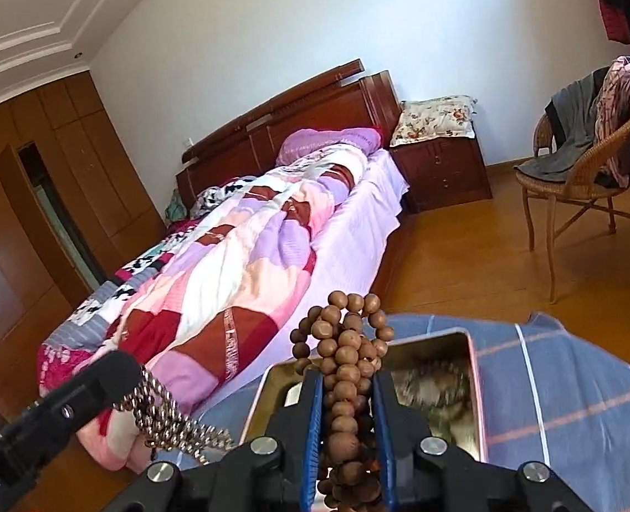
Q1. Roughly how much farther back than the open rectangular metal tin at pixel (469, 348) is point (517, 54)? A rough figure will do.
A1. approximately 1.3 m

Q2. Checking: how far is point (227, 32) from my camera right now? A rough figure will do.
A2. approximately 2.2 m

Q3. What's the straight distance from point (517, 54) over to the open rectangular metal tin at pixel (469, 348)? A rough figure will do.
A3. approximately 2.2 m

